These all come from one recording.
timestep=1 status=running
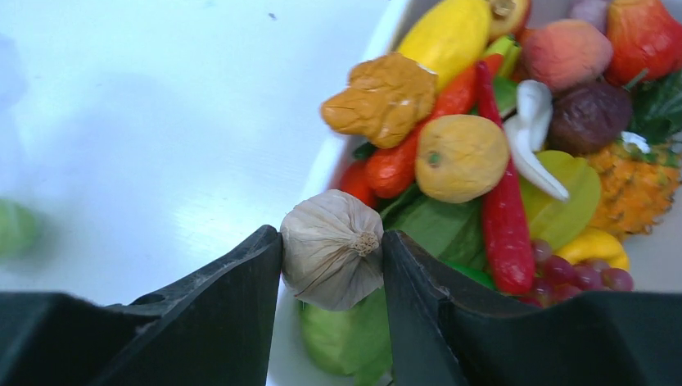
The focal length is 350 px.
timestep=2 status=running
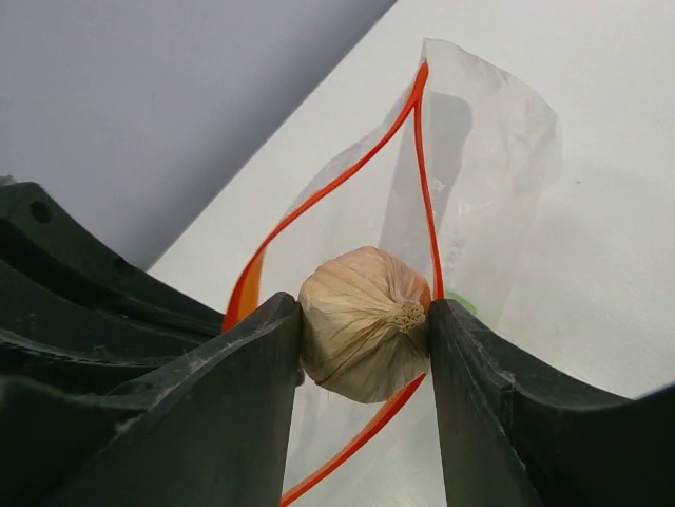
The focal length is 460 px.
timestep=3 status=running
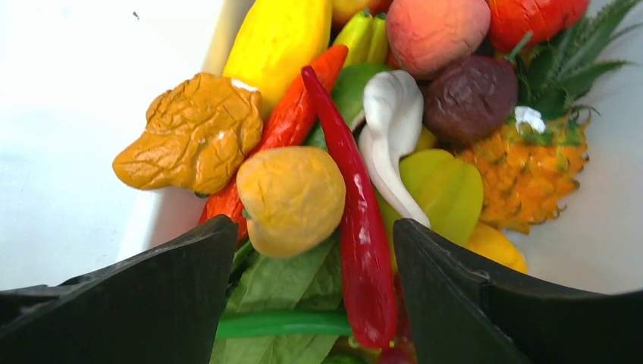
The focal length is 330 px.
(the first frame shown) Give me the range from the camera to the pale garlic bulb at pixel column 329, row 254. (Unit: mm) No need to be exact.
129 mm from the camera.
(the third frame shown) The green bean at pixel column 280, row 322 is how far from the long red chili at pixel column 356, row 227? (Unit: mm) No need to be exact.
~73 mm
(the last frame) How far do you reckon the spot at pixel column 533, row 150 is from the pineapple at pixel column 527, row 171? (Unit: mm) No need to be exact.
Around 14 mm.
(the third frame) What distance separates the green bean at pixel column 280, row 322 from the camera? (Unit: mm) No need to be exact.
It's about 194 mm away.
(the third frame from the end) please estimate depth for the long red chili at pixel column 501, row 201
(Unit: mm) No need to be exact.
About 242 mm from the camera.
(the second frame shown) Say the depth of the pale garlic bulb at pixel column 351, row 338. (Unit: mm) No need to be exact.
126 mm.
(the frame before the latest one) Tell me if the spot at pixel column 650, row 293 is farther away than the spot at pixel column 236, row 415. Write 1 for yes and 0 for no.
1
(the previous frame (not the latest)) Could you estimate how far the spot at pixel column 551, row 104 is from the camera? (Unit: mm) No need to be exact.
Depth: 439 mm.
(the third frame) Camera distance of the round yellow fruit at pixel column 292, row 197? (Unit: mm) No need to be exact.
The camera is 155 mm from the round yellow fruit at pixel column 292, row 197.
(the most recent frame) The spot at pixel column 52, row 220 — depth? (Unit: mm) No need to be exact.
It's 340 mm away.
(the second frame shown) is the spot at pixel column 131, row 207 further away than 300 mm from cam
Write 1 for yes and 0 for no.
1
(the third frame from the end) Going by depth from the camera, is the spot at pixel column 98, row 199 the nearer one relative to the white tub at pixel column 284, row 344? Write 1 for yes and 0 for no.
0
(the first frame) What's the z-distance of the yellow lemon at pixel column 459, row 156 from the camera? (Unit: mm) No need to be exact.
I'd estimate 226 mm.
